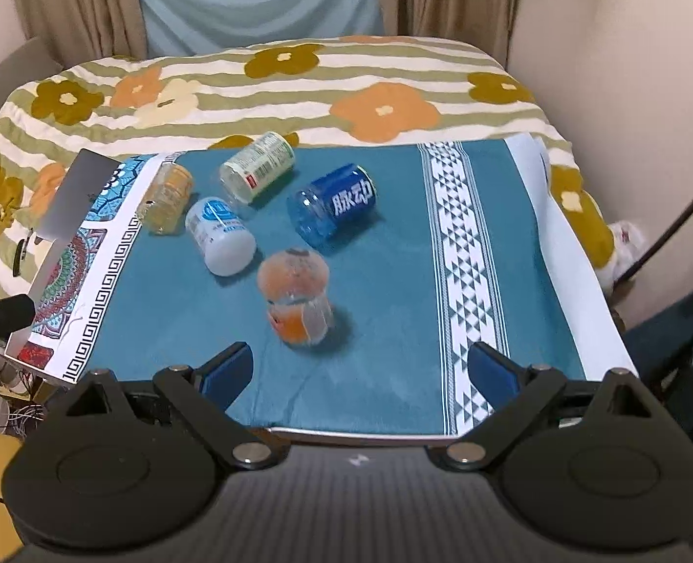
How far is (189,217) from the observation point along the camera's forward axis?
0.38 meters

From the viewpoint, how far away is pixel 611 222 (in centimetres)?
79.0

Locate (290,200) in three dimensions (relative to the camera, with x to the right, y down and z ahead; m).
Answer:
(-0.062, -0.089, 0.390)

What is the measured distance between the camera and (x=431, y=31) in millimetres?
1261

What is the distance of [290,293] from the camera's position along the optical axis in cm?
27.9

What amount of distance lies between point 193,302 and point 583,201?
2.238ft

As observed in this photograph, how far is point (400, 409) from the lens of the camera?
31.0cm

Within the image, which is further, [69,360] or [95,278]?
[95,278]

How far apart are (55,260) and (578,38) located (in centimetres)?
135.4

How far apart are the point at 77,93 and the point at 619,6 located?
1819 millimetres

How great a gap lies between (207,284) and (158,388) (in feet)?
1.10

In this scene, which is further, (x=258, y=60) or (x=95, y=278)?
(x=258, y=60)

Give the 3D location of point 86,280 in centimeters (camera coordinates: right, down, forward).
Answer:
(-35.6, 0.5, 40.6)

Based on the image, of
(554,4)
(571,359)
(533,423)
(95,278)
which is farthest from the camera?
(554,4)

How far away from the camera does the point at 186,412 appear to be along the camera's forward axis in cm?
7.0

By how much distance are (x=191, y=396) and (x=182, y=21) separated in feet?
6.07

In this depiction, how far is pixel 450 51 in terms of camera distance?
110.4 cm

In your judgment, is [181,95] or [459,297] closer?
[459,297]

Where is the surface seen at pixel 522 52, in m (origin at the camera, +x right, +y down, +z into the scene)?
(0.681, -0.882, 1.089)

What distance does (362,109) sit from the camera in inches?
34.97

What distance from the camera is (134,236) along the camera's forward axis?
44.3 cm

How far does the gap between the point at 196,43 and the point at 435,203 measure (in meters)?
1.61

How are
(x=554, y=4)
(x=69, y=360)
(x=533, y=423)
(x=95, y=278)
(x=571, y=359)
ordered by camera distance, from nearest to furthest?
(x=533, y=423)
(x=571, y=359)
(x=69, y=360)
(x=95, y=278)
(x=554, y=4)
